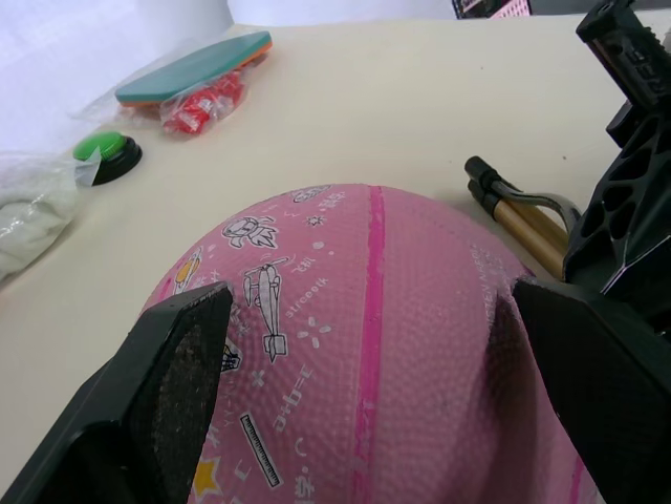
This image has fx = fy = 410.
the point at (34, 229) camera range: 0.42 meters
the point at (360, 439) or the point at (68, 256) in front: the point at (360, 439)
lens-to-point at (456, 426) distance: 0.08 meters
camera-to-point at (651, 386) distance: 0.06 meters
